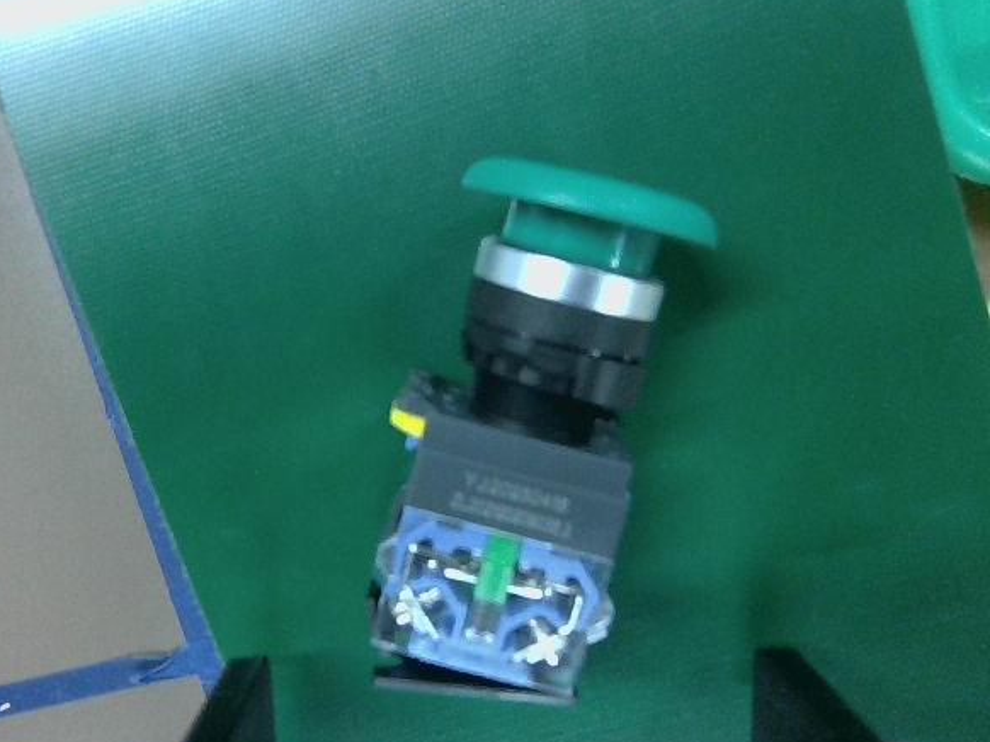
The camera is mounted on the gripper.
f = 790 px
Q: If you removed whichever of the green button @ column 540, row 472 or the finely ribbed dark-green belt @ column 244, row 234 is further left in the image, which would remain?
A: The green button
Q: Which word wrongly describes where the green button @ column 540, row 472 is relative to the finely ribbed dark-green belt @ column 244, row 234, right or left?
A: Left
